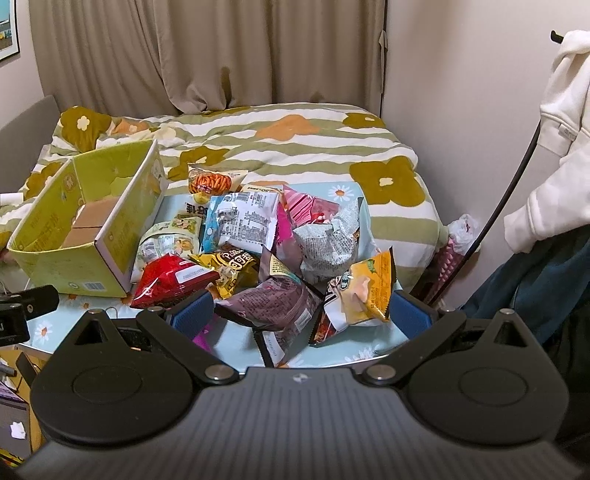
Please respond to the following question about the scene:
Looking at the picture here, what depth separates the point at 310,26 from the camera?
1.172 meters

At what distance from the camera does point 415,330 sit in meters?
0.099

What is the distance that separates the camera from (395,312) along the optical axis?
12.0cm

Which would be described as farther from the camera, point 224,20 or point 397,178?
point 224,20

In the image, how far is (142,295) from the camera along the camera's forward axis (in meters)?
0.300

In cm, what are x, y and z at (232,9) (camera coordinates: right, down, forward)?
(-34.0, -110.0, 103.9)

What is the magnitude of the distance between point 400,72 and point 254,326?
135.8cm

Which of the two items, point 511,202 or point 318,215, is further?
point 511,202

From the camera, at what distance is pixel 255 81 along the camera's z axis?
135.6 centimetres

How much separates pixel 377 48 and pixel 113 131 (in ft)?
4.771

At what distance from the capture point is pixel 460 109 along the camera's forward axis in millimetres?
793

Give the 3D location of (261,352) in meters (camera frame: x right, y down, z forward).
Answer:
(-0.047, 0.157, 0.317)

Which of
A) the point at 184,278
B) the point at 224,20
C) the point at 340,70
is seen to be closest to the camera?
the point at 184,278

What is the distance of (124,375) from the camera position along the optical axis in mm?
47

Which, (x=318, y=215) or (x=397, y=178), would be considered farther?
(x=397, y=178)

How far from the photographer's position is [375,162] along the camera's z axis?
916mm

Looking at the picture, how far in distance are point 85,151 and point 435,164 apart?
163.0cm

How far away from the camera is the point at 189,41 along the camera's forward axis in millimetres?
1111

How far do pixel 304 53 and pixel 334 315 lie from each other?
1.426 metres

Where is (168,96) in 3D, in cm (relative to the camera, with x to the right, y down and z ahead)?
(-68.9, -68.6, 121.8)

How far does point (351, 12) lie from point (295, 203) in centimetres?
131.4

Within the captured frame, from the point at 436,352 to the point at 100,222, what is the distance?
0.674 meters

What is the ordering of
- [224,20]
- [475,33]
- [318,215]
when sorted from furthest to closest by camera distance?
[224,20]
[475,33]
[318,215]
